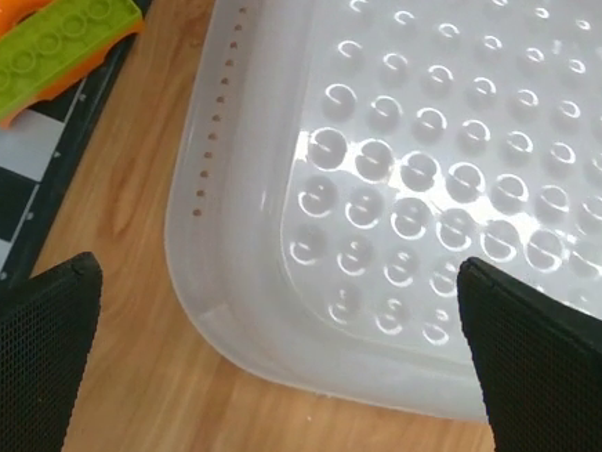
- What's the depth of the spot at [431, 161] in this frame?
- Roughly 8.9 inches
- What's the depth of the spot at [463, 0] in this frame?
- Roughly 9.1 inches
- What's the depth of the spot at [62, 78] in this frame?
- Roughly 12.2 inches
